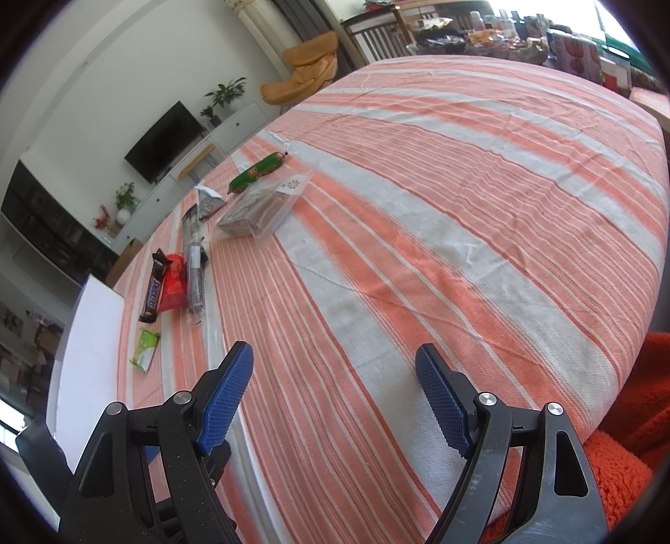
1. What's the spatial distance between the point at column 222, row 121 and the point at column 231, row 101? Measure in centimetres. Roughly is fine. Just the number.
25
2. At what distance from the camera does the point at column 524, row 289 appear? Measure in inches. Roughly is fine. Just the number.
4
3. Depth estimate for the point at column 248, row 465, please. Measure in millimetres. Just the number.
130
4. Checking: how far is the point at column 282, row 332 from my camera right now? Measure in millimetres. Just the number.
178
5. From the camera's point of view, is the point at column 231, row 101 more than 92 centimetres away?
Yes.
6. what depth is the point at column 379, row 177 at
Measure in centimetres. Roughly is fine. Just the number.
22
